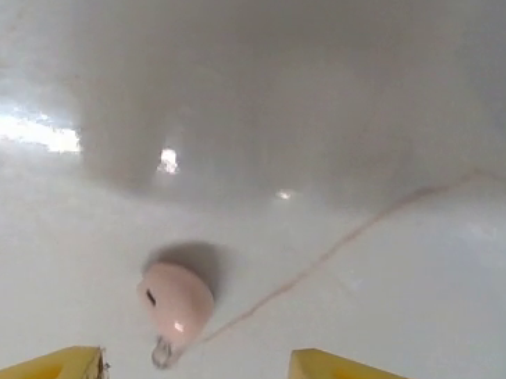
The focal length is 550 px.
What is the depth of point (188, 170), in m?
0.107
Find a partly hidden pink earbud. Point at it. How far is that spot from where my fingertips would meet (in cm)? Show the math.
Where the fingertips would meet: pixel (196, 373), depth: about 9.4 cm
Partly hidden pink earbud: pixel (178, 299), depth: about 12.0 cm
Ahead = object depth - fingertip depth = 12.0 - 9.4 = 2.6 cm
Right of the fingertips: about -0.4 cm
Down from the fingertips: about -0.7 cm
Total distance = sqrt(ahead^2 + right^2 + down^2) = sqrt(2.6^2 + (-0.4)^2 + (-0.7)^2) = 2.7 cm
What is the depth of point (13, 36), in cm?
9.4
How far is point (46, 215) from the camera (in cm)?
11.5
